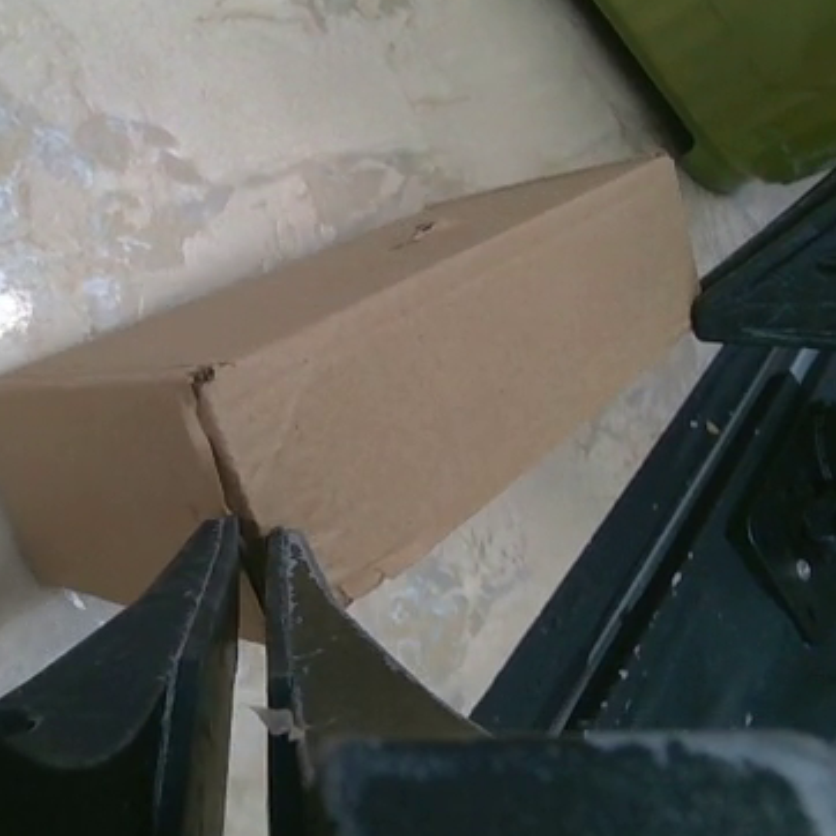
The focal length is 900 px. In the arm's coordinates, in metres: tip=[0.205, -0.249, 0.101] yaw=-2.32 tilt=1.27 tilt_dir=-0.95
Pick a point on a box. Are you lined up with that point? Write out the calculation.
Box: at (349, 398)
Spot straight below the gripper: (108, 591)
Error right in the picture ~ 0.018 m
Error up in the picture ~ 0.028 m
Picture right, in the arm's axes = (cos(yaw), sin(yaw)) = (cos(-2.32), sin(-2.32)) = (-0.681, -0.732)
Picture up, in the arm's axes = (-sin(yaw), cos(yaw)) = (0.732, -0.681)
Move = error right * picture right + error up * picture up = 0.018 * (-0.681, -0.732) + 0.028 * (0.732, -0.681) = (0.008, -0.032) m
Goal = tip + move = (0.205, -0.249) + (0.008, -0.032) = (0.213, -0.281) m
Length of the move = sqrt(0.008**2 + (-0.032)**2) = 0.033 m
Lined up (within 0.02 m)? 0.033 >= 0.02, so no
